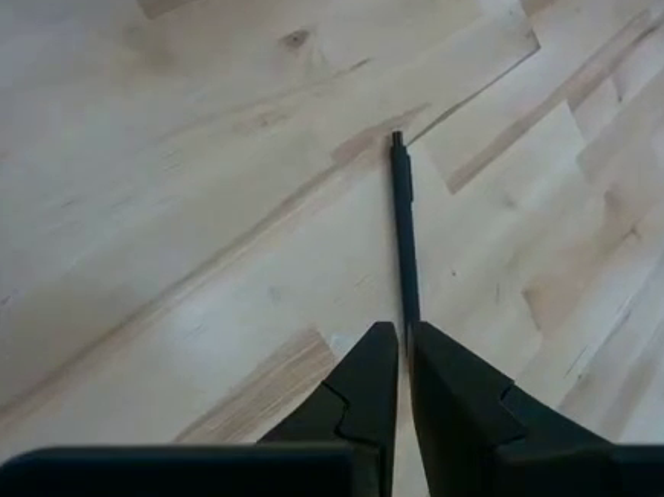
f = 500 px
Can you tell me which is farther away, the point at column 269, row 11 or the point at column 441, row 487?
The point at column 269, row 11.

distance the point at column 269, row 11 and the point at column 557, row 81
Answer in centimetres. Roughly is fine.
26 cm.

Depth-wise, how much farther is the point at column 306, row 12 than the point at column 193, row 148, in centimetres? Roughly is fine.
4 cm.

